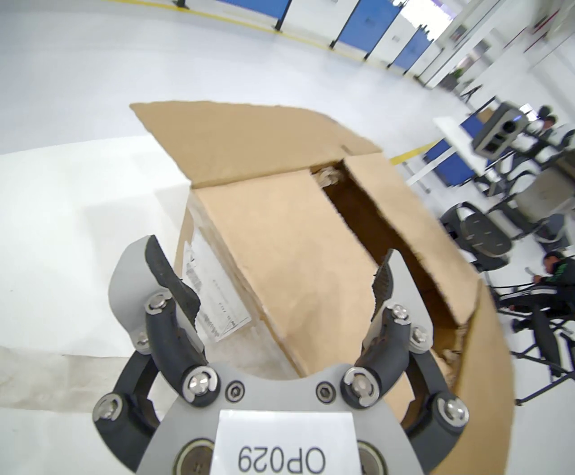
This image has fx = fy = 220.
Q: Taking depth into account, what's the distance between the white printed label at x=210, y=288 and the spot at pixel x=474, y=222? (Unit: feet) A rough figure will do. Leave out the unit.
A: 1
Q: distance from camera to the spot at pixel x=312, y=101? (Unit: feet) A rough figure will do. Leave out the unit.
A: 7
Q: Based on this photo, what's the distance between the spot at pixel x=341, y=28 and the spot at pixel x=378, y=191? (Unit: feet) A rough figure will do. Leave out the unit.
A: 15
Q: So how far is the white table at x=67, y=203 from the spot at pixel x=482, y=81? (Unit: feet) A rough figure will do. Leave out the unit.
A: 32
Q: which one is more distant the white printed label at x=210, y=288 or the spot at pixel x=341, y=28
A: spot at pixel x=341, y=28
